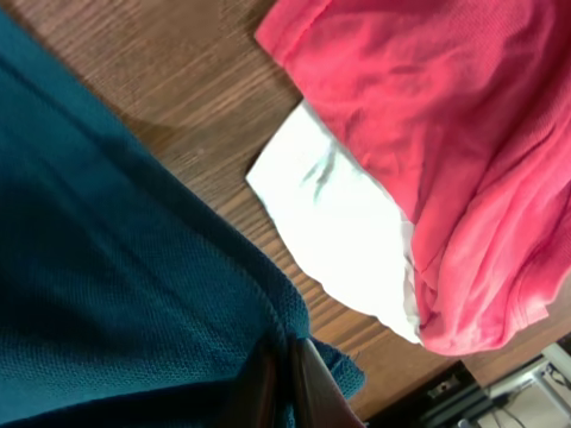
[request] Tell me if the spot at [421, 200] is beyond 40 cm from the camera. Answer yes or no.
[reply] no
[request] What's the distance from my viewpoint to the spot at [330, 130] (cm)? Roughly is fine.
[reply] 16 cm
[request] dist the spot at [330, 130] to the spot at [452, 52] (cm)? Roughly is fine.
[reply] 5 cm
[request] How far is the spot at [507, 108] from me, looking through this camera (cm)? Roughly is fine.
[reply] 14 cm
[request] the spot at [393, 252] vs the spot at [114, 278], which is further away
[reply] the spot at [393, 252]
